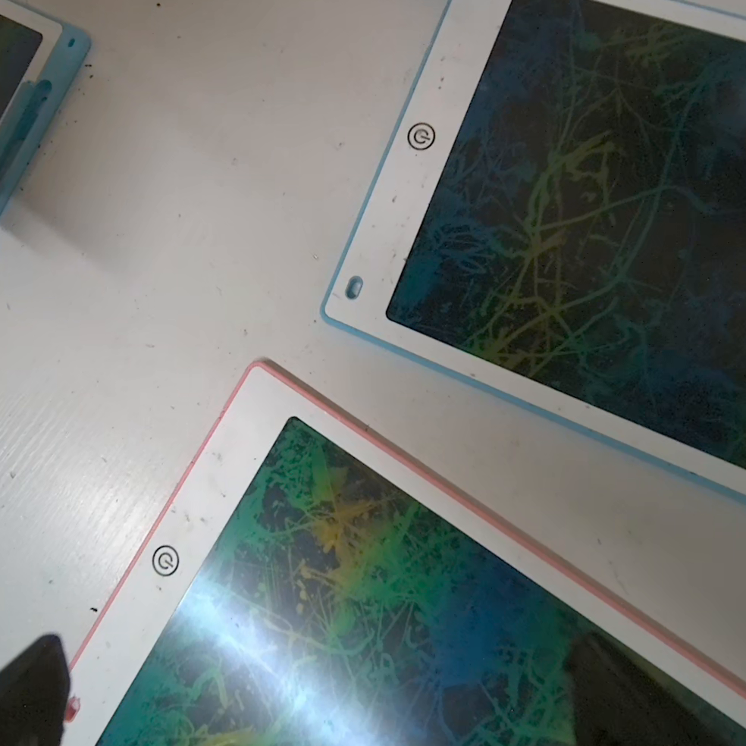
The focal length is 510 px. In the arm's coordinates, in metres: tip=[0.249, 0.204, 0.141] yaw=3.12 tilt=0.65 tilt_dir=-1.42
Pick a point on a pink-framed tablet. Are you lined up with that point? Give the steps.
Pink-framed tablet: at (322, 681)
Where the gripper would land, going straight down: (344, 561)
Error right in the picture ~ -0.009 m
Error up in the picture ~ -0.046 m
Picture right, in the arm's axes = (cos(yaw), sin(yaw)) = (cos(3.12), sin(3.12)) = (-1.000, 0.022)
Picture up, in the arm's axes = (-sin(yaw), cos(yaw)) = (-0.022, -1.000)
Move = error right * picture right + error up * picture up = -0.009 * (-1.000, 0.022) + (-0.046) * (-0.022, -1.000) = (0.010, 0.046) m
New position = tip + move = (0.249, 0.204) + (0.010, 0.046) = (0.259, 0.250) m
Length of the move = sqrt(0.010**2 + 0.046**2) = 0.047 m
Lined up (within 0.02 m)? 0.047 >= 0.02, so no
